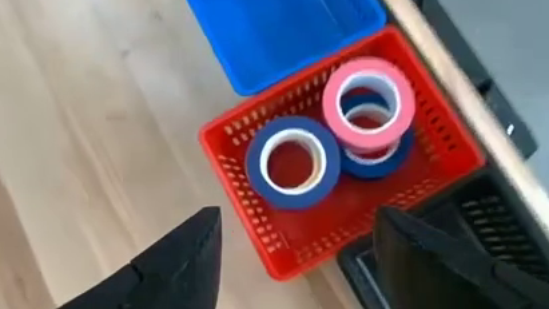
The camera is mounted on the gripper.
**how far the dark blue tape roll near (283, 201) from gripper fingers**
6.8 inches

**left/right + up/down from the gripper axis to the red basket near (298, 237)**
0.6 inches to the right, then 4.7 inches down

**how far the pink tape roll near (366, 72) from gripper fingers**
7.9 inches

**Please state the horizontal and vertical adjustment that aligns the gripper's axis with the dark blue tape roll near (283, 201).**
0.1 inches to the right, then 3.0 inches down

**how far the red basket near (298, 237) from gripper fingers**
8.6 inches

